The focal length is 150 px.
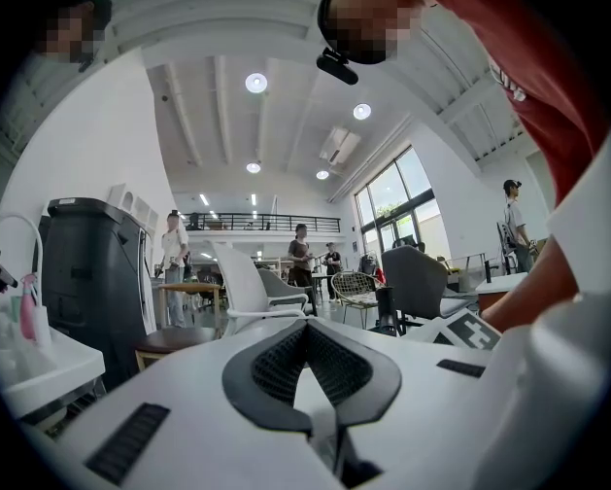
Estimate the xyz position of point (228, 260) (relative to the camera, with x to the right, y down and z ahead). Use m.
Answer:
(-0.362, 0.070, 0.641)

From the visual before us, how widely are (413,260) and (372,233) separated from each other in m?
5.34

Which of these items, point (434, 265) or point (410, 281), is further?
point (410, 281)

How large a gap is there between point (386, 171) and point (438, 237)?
3029 millimetres

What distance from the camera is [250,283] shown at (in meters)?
0.78

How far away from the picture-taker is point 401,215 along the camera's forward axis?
4212 mm

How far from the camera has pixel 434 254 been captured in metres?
3.21

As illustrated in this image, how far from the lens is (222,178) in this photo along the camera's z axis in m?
5.32

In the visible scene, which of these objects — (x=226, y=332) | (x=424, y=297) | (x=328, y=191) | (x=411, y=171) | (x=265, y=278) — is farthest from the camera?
(x=328, y=191)

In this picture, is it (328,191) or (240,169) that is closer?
(240,169)

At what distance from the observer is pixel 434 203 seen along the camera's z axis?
315.8 cm

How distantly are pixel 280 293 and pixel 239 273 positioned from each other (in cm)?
40.4

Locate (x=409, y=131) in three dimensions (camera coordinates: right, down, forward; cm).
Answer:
(300.0, -328.9, 309.5)

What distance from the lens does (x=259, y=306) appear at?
0.77 m

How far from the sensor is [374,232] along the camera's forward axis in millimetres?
5418

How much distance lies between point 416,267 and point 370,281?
106.5 cm

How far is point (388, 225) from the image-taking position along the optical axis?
4800 mm

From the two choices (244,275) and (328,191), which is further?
(328,191)

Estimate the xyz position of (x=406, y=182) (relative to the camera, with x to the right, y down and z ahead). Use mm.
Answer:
(3204, -2005, 3926)

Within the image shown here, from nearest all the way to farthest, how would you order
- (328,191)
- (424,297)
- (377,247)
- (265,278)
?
(424,297)
(265,278)
(377,247)
(328,191)

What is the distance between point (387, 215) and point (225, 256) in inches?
210.97

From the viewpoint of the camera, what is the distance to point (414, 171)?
3.60 meters

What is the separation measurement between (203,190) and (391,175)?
7.26 meters
